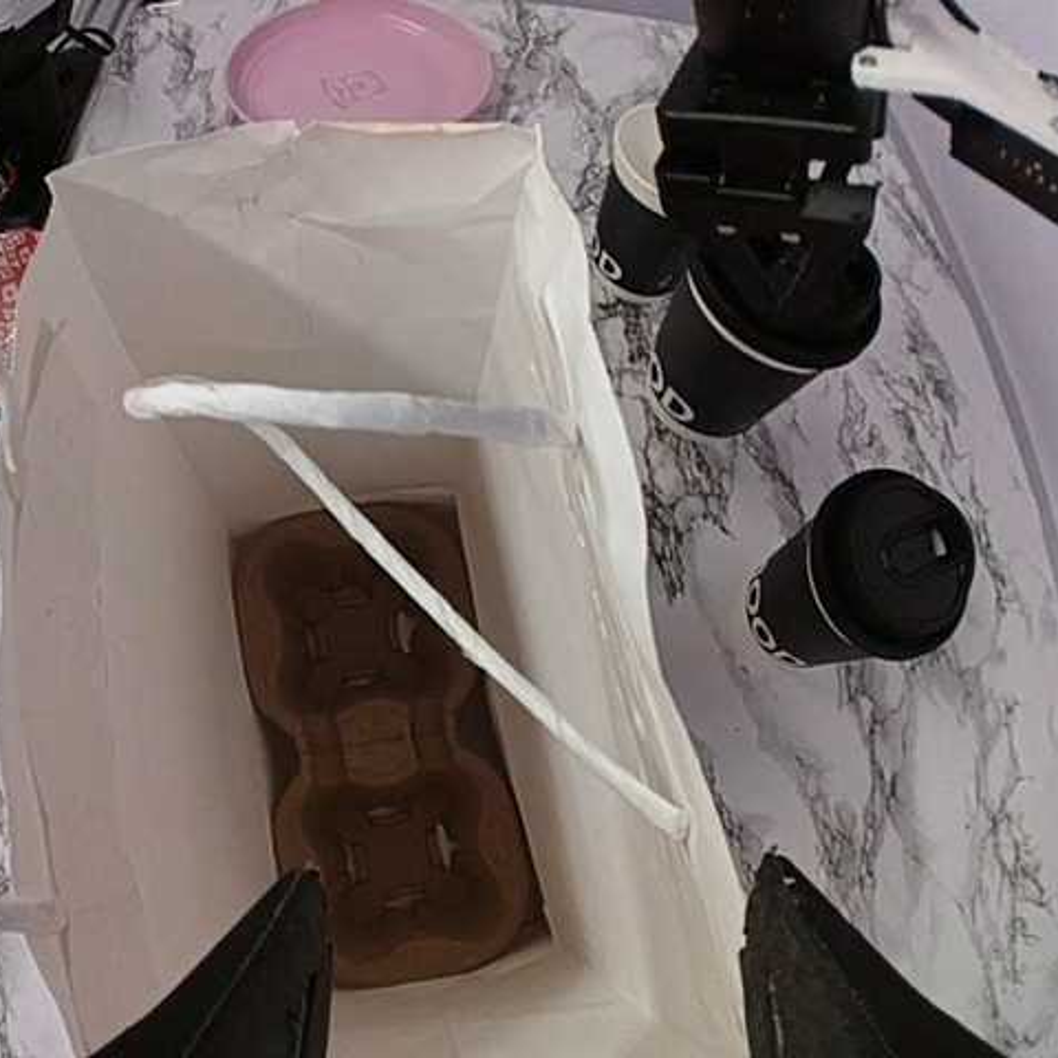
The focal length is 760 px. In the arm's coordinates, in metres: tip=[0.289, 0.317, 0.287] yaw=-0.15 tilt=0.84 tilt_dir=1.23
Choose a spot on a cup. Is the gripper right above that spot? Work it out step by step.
Cup: at (633, 236)
Going straight down, the gripper lands at: (420, 832)
Gap right in the picture ≈ 0.105 m
Gap up in the picture ≈ 0.315 m
Picture right, in the arm's axes = (cos(yaw), sin(yaw)) = (cos(-0.15), sin(-0.15)) = (0.989, -0.149)
Picture up, in the arm's axes = (-sin(yaw), cos(yaw)) = (0.149, 0.989)
Move = gap right * picture right + gap up * picture up = 0.105 * (0.989, -0.149) + 0.315 * (0.149, 0.989) = (0.151, 0.296) m
Target = tip + move = (0.289, 0.317) + (0.151, 0.296) = (0.440, 0.613) m
Distance to move = sqrt(0.151^2 + 0.296^2) = 0.332 m
Lined up (within 0.02 m)? 0.332 >= 0.02, so no
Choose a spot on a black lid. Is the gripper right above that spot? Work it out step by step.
Black lid: at (893, 545)
Going straight down, the gripper lands at: (420, 832)
Gap right in the picture ≈ 0.195 m
Gap up in the picture ≈ 0.114 m
Picture right, in the arm's axes = (cos(yaw), sin(yaw)) = (cos(-0.15), sin(-0.15)) = (0.989, -0.149)
Picture up, in the arm's axes = (-sin(yaw), cos(yaw)) = (0.149, 0.989)
Move = gap right * picture right + gap up * picture up = 0.195 * (0.989, -0.149) + 0.114 * (0.149, 0.989) = (0.210, 0.084) m
Target = tip + move = (0.289, 0.317) + (0.210, 0.084) = (0.499, 0.401) m
Distance to move = sqrt(0.210^2 + 0.084^2) = 0.226 m
Lined up (within 0.02 m)? 0.226 >= 0.02, so no
